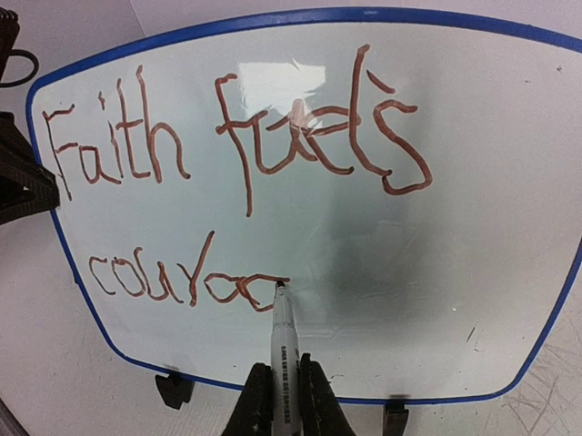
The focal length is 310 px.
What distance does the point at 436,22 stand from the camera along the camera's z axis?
82 mm

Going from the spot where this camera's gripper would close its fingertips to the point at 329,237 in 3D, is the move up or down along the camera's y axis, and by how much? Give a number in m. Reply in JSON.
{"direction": "up", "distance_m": 0.044}

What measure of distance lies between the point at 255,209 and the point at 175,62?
69mm

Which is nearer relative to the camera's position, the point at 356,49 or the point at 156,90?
the point at 356,49

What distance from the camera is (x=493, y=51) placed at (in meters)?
0.082

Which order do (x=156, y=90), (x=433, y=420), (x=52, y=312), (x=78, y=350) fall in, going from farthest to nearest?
(x=52, y=312) > (x=78, y=350) > (x=433, y=420) > (x=156, y=90)

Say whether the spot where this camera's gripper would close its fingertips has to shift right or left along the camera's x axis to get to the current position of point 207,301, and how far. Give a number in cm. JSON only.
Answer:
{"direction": "left", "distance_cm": 4.2}

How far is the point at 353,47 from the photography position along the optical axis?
94mm

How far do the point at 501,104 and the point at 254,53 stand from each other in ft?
0.302

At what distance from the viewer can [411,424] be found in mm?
175

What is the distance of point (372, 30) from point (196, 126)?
75 millimetres

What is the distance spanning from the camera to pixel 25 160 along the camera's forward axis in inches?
5.57

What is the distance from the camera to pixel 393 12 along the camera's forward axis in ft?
0.278

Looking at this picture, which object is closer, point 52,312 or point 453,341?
point 453,341

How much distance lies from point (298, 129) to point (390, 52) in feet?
0.142

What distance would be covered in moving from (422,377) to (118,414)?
0.242 metres

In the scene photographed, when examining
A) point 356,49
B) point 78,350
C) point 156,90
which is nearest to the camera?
point 356,49

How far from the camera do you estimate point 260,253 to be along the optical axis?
0.138 metres

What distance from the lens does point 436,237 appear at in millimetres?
117

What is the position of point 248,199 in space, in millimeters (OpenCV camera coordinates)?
(-14, -8, 127)

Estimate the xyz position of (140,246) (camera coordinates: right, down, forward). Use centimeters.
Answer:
(-7.5, 1.5, 15.3)

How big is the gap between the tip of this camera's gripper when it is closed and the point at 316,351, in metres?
0.071

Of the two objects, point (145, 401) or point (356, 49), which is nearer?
point (356, 49)

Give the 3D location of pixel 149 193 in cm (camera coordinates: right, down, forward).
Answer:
(-6.3, -1.2, 13.7)

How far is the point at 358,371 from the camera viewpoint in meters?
0.161

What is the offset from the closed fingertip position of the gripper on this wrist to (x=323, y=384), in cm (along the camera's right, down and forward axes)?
(0.8, -0.6, -1.7)

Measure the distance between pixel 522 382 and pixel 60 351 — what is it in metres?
0.422
